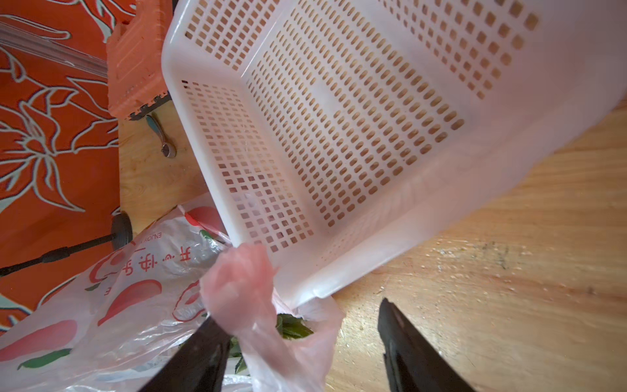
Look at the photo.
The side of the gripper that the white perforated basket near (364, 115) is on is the right.
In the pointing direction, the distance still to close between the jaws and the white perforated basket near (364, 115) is 198 mm.
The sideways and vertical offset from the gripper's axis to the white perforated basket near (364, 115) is 64 mm to the right and 49 mm up.
